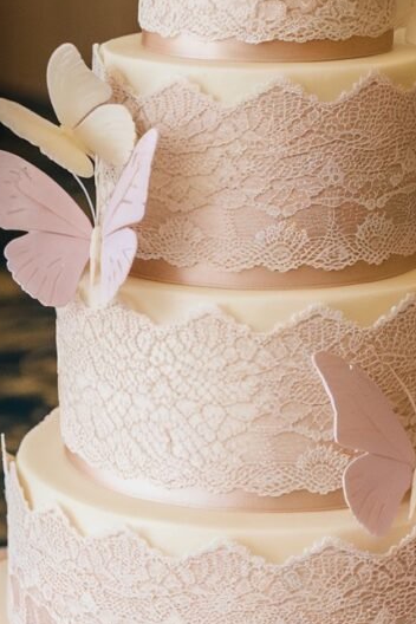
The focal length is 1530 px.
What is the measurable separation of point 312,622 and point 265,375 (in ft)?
0.66

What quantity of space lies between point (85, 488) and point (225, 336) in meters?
0.20

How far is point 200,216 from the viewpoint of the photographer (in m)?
1.28

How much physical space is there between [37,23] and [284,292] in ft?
21.5

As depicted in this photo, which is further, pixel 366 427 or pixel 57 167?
pixel 57 167

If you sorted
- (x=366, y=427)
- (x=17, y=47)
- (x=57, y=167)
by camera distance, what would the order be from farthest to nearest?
(x=17, y=47)
(x=57, y=167)
(x=366, y=427)

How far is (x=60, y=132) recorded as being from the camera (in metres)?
1.25

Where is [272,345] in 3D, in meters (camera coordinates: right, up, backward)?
(0.05, -0.03, -1.25)

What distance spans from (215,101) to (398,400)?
298mm

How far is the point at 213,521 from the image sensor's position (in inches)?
49.6

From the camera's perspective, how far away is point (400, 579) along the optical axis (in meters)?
1.26

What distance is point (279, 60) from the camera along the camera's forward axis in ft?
4.16

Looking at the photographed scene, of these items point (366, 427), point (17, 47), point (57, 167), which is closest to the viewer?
point (366, 427)

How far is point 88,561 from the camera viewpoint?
1296 mm

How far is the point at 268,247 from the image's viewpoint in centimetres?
127

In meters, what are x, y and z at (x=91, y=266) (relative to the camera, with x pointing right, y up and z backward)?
(-0.10, 0.04, -1.28)

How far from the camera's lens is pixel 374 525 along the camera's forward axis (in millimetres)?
1187

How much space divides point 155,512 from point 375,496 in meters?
0.20

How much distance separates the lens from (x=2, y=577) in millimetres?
1524

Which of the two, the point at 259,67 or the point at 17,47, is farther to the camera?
the point at 17,47

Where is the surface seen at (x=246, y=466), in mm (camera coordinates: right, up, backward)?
(32, -127, -1274)

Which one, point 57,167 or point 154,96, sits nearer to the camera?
point 154,96

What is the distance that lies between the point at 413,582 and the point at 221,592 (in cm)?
16
